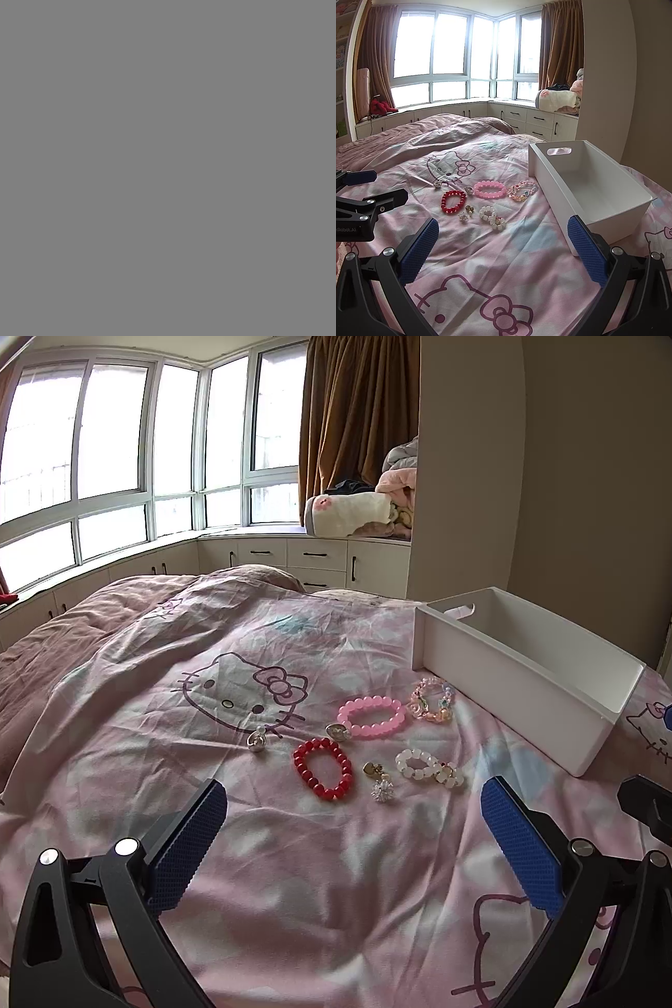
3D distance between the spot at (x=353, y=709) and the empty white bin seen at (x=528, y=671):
0.204 m
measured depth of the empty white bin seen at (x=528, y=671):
0.284 m
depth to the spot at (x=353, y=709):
0.372 m
